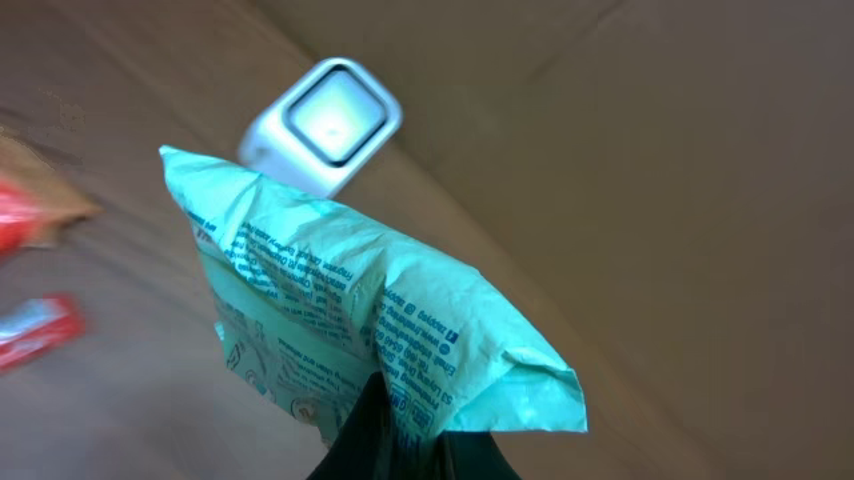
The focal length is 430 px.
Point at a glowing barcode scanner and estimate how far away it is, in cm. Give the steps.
Pixel: (315, 135)
Endpoints: (283, 94), (358, 170)
Size in the image = √((358 − 283)² + (170 − 94)²) = 107 px
Real size ≈ 9.1 cm
Distance from the camera = focal length × real size ÷ size in the image = 430 × 9.1 ÷ 107 = 36.6 cm
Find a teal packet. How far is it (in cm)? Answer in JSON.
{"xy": [348, 304], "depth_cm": 9.0}
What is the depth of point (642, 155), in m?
0.379
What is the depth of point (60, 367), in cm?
29.4
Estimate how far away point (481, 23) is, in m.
0.375
